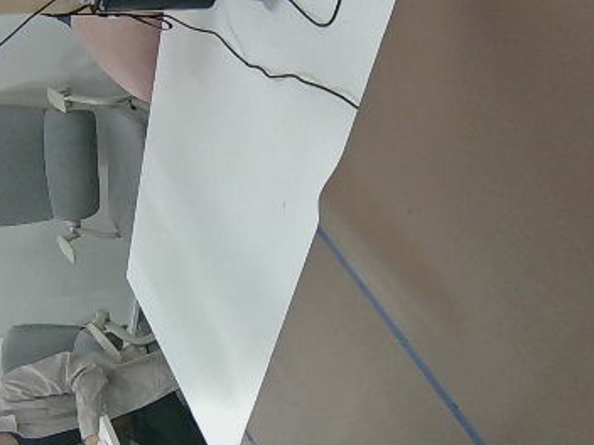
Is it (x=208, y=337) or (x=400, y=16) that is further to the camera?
(x=208, y=337)

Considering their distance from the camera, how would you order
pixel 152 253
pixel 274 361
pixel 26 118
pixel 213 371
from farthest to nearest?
1. pixel 26 118
2. pixel 152 253
3. pixel 213 371
4. pixel 274 361

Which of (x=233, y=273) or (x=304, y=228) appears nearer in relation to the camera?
(x=304, y=228)

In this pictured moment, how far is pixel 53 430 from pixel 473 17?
223.0 cm

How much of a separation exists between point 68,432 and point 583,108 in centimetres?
232.9

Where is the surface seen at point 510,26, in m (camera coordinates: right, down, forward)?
(0.163, -0.150, 0.608)

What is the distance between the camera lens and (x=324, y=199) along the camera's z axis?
0.860 m

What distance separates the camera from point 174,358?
1.630m

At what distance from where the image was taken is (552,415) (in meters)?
0.627

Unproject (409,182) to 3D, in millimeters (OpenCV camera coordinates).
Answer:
(105, -37, 737)

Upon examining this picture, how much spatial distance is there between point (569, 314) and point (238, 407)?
0.889 meters

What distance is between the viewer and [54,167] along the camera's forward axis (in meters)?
2.779

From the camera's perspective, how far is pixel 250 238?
126.0 cm

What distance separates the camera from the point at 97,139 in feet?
9.358

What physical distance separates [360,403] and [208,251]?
1.995 feet

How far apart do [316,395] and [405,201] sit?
315mm

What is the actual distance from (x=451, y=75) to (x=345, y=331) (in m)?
0.327

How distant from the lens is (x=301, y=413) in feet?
3.230

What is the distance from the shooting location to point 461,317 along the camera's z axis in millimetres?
701

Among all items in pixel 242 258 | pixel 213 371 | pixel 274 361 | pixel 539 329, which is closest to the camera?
pixel 539 329

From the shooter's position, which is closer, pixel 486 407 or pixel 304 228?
pixel 486 407

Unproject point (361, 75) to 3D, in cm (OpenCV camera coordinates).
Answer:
(7.8, -17.8, 95.1)

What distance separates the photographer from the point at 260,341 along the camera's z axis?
1.282m
